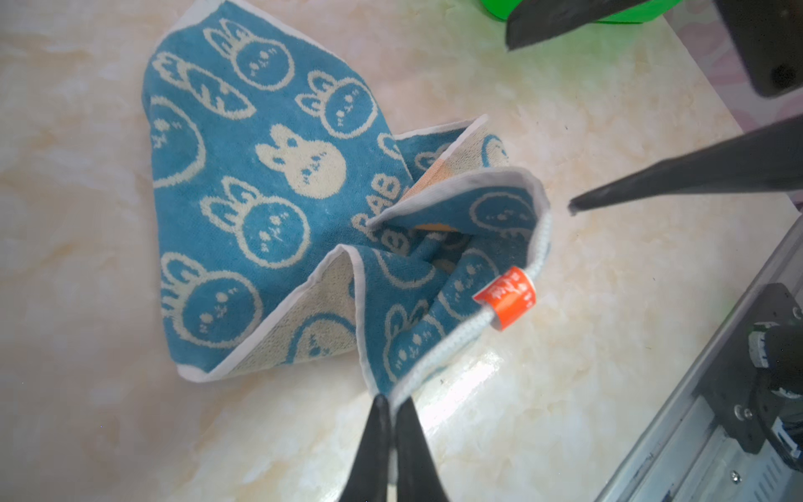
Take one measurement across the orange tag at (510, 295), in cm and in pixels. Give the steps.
Actual size ≈ 1.6 cm
Edges: (493, 308), (530, 281)
Size in the image = sqrt((530 - 493)^2 + (308 - 281)^2) = 46 px
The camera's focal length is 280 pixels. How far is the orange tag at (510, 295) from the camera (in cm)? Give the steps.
Depth = focal length * actual size / size in the image = 280 * 1.6 / 46 = 9.7 cm
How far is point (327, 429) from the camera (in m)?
0.18
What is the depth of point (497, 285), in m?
0.09
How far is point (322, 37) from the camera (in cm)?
25.5
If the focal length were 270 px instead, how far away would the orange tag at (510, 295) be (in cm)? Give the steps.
Depth = focal length * actual size / size in the image = 270 * 1.6 / 46 = 9.4 cm
